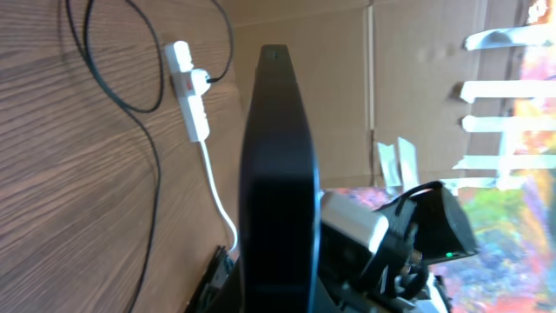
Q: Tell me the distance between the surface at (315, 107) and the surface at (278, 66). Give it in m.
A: 0.855 m
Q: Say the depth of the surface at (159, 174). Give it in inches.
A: 19.8 in
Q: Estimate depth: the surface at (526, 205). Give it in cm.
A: 95.6 cm
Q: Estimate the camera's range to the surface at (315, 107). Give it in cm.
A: 93.3 cm
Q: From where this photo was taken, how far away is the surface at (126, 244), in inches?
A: 16.2 in
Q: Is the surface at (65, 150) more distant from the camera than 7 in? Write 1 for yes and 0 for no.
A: 1
